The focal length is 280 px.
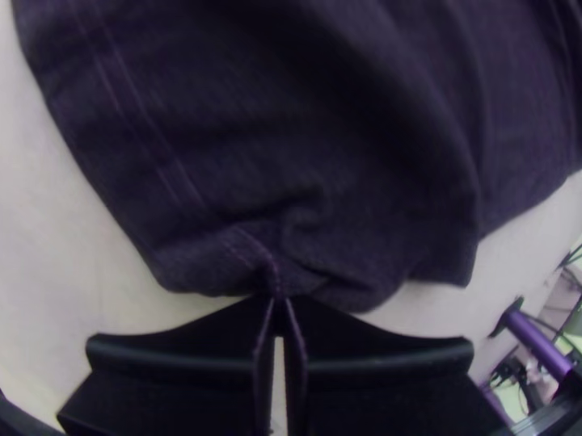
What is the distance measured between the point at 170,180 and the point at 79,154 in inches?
1.35

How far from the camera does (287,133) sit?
0.301 feet

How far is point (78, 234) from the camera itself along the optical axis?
0.08 meters

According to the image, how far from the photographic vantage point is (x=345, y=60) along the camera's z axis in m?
0.08

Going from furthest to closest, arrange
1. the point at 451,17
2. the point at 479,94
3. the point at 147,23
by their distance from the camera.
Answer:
the point at 479,94
the point at 451,17
the point at 147,23

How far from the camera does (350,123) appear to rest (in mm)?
96

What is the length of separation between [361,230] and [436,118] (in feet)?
0.18

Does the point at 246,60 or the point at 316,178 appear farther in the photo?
the point at 316,178

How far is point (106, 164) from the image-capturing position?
0.247 ft

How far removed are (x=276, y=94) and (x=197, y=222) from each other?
0.166 ft

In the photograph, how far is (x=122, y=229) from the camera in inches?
3.43

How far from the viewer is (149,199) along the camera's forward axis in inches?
3.34

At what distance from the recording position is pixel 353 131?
9.8cm

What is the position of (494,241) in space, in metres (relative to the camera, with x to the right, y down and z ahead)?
(0.149, 0.016, 0.164)

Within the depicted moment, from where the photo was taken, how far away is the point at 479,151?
0.12 metres

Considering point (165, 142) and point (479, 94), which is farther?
point (479, 94)

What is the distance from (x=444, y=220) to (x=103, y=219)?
0.476 ft

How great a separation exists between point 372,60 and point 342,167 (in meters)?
0.04

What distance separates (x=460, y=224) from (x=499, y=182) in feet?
0.17

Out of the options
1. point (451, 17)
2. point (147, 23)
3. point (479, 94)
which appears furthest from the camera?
point (479, 94)

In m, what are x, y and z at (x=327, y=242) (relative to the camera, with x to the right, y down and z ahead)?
(0.015, 0.010, 0.111)

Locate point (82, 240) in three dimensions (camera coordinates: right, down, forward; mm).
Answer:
(-78, 8, 83)
